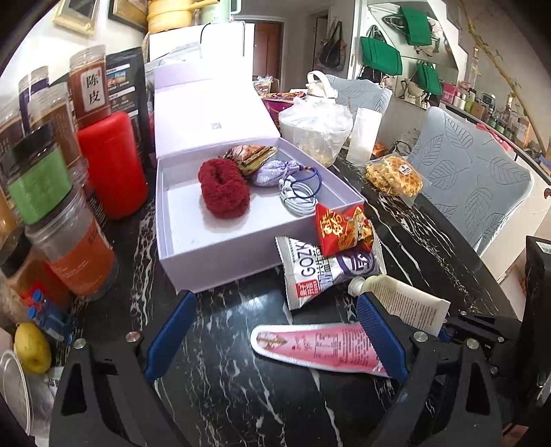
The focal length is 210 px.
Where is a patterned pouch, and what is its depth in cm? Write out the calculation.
Position in the image: (253, 155)
Opposite edges: (244, 145), (263, 165)
Apparent span = sqrt((263 - 244)^2 + (165 - 145)^2) = 28 px
True span: about 4.2 cm
Distance from the camera = focal length * true span / apparent span = 210 * 4.2 / 28 = 31.5 cm
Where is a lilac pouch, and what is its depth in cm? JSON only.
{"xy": [272, 172], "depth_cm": 30.4}
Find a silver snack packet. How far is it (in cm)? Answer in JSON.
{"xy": [317, 272], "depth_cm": 18.6}
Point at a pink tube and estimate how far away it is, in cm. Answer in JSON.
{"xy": [310, 347], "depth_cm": 15.6}
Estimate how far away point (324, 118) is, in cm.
34.8
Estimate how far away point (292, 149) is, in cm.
33.8
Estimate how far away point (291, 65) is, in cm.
266.8
